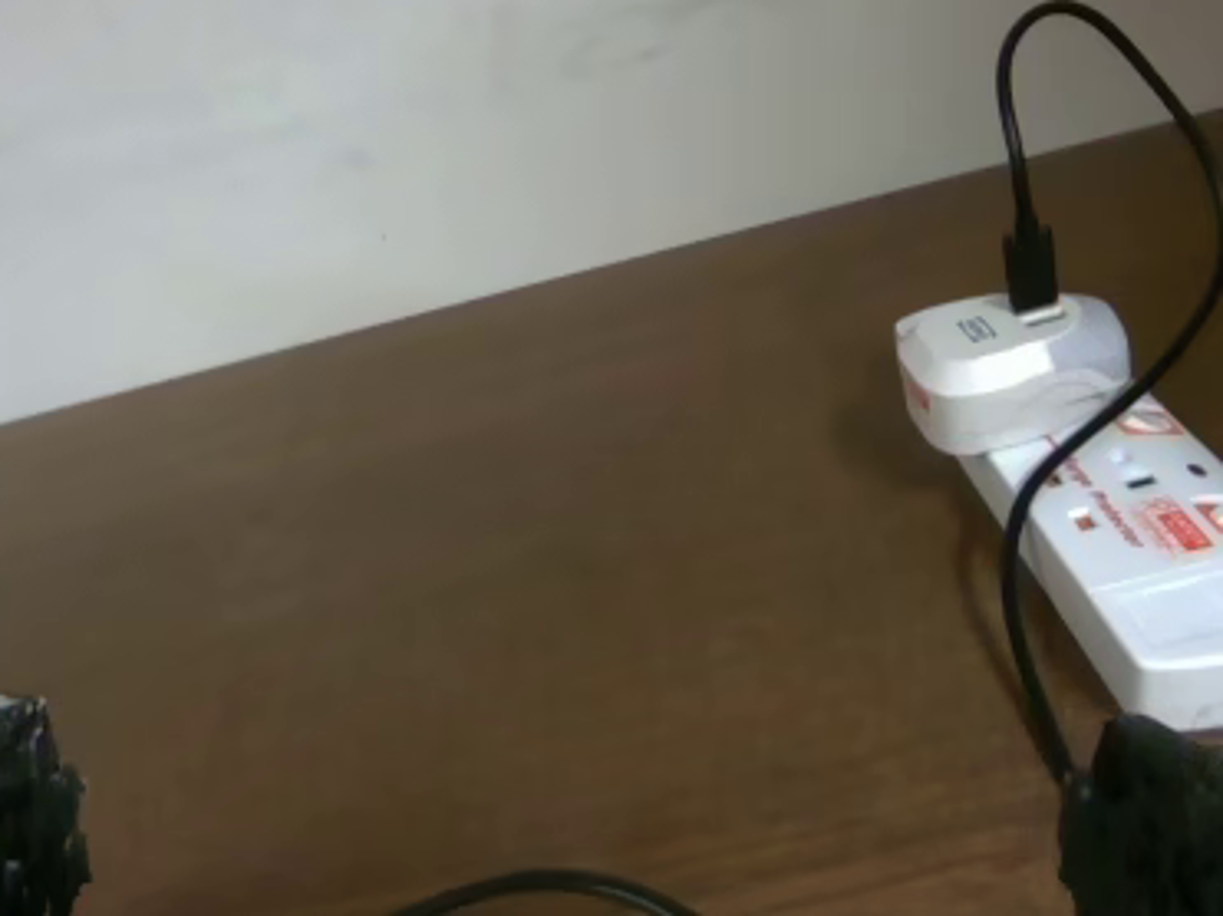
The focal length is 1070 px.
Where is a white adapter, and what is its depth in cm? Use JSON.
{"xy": [1010, 380], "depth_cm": 34.4}
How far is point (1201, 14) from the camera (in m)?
0.590
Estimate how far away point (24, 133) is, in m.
0.572
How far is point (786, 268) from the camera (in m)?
0.573
